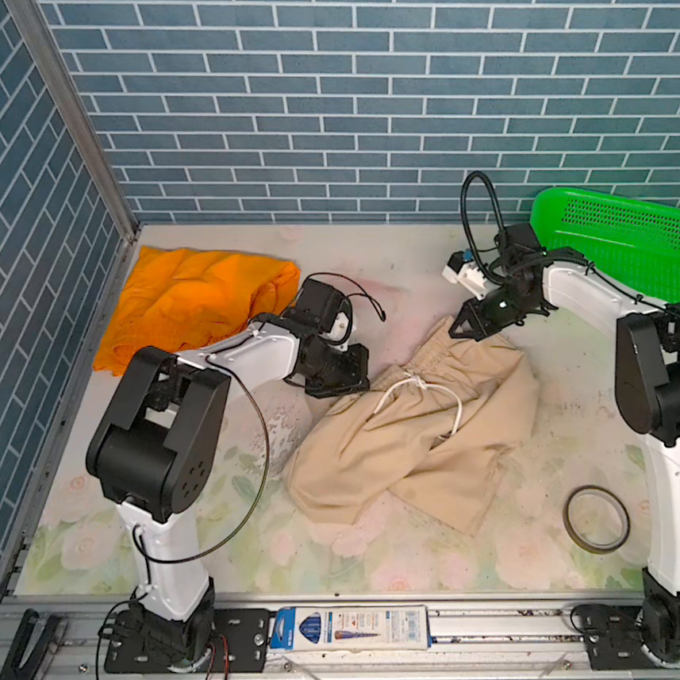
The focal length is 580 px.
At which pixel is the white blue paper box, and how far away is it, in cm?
(409, 628), 75.2 cm
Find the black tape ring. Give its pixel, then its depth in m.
(570, 535), 0.837 m
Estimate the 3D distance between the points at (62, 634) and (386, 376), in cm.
55.6
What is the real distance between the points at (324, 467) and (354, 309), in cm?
24.5
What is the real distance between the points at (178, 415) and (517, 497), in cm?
56.6
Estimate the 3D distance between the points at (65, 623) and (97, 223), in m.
0.718
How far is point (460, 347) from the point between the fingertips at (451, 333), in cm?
3.2
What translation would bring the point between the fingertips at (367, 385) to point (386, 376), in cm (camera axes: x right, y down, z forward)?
3.2, -1.5, -0.1
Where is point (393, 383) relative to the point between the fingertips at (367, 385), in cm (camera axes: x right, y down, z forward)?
4.3, -0.8, -2.8
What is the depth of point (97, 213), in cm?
117.9
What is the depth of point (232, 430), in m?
0.948
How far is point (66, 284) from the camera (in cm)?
104.7
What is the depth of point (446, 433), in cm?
88.4
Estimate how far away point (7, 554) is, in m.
0.870
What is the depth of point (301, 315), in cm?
80.5
